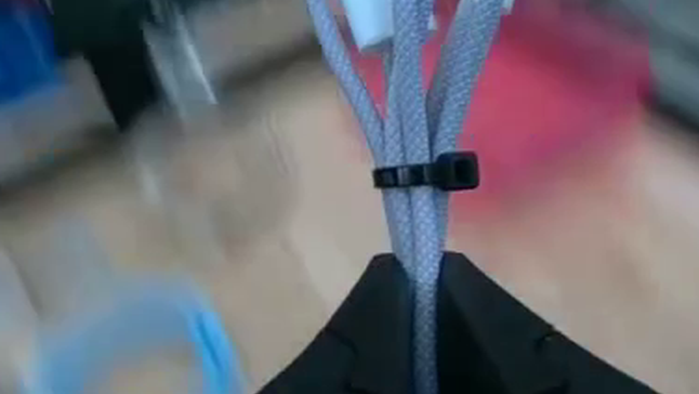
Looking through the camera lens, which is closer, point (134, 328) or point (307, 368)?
point (307, 368)

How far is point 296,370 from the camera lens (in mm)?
66

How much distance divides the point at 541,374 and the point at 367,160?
492 mm

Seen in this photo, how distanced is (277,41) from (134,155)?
0.766 ft

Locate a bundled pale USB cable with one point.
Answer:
(406, 58)

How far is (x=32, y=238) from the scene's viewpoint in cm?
57.7

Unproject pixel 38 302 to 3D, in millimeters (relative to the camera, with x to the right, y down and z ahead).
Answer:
(-263, 89, 514)

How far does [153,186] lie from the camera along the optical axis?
595 mm

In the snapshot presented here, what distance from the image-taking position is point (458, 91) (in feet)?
0.334

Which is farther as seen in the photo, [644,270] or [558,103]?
[558,103]

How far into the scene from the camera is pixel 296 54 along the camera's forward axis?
2.351 feet

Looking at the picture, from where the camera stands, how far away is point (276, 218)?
52.3 cm

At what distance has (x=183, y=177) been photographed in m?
0.595

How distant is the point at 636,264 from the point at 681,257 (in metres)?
0.030

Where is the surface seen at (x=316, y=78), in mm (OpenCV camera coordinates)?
(-36, -132, 674)

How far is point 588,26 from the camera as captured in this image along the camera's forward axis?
1.670ft

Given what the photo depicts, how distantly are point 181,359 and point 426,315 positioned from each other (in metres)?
0.383
